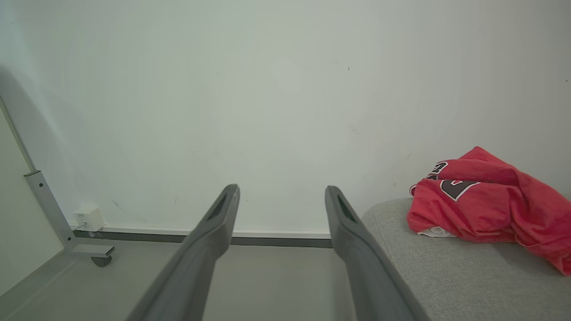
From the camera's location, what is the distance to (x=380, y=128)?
0.613 metres

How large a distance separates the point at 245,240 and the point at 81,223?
26.67 inches

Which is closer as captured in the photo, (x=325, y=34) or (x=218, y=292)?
(x=325, y=34)

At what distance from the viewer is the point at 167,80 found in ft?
2.087

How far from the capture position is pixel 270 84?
604mm

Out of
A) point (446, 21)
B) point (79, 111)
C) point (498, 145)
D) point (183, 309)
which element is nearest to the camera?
point (183, 309)

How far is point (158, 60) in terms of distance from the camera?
0.616 m

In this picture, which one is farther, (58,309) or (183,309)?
(58,309)

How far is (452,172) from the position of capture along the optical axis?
0.329 metres

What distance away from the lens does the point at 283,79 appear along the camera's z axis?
595 millimetres

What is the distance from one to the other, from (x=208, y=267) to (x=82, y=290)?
98.0 cm

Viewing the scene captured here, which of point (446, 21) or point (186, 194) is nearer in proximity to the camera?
point (446, 21)

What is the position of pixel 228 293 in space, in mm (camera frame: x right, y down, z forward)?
(-178, 359, 668)

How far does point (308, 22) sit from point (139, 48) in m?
0.478

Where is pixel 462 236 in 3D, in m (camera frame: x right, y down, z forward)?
(0.248, 0.084, 0.299)

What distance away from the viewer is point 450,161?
34.2 cm

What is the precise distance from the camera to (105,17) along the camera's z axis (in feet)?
1.911

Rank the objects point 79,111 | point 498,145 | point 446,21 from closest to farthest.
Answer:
1. point 446,21
2. point 498,145
3. point 79,111

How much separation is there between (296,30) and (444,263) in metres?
0.579

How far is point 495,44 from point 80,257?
1.502 metres

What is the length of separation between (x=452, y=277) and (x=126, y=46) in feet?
2.964

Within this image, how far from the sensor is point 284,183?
0.726 metres

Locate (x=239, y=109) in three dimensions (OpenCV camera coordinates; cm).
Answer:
(-13.6, -20.2, 64.4)
